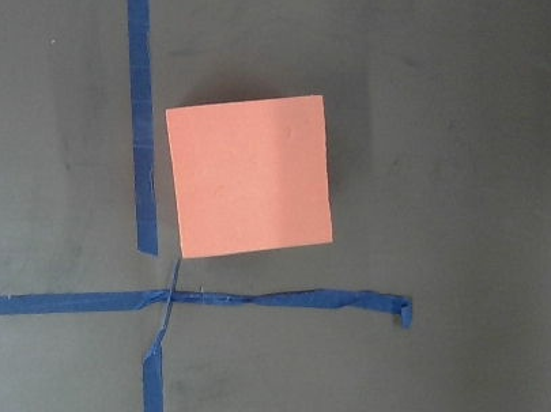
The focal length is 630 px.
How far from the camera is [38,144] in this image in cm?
29.0

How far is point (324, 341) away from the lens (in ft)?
1.066

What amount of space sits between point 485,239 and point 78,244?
0.203m

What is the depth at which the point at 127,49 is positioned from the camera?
0.290m

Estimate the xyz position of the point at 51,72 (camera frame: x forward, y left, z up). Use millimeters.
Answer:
(286, 103, 61)

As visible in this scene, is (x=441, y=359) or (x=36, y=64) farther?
(x=441, y=359)

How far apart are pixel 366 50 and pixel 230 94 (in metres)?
0.067

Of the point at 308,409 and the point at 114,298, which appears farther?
the point at 308,409

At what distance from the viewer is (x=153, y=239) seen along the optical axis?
30.4 cm

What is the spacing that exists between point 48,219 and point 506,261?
9.08 inches

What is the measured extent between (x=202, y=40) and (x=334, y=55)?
6.2cm

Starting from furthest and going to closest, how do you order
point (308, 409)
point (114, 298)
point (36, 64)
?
point (308, 409) → point (114, 298) → point (36, 64)

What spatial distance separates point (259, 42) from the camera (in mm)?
299

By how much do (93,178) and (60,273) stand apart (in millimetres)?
50

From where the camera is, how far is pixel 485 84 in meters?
0.318

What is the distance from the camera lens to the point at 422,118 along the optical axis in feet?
1.036

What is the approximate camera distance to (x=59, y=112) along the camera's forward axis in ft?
0.949

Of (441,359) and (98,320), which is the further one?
(441,359)

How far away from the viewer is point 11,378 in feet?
0.994

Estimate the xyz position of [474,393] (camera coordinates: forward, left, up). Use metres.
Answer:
(0.342, -0.105, -0.100)

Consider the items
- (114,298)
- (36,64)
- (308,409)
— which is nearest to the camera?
(36,64)

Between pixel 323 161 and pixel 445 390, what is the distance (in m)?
0.162

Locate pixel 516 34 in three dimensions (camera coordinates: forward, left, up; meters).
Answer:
(0.317, -0.114, 0.081)
